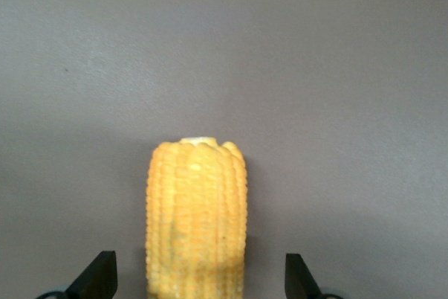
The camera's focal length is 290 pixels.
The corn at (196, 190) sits 55 mm from the gripper's fingertips.
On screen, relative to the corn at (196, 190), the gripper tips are lower.
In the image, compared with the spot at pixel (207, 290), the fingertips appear higher.
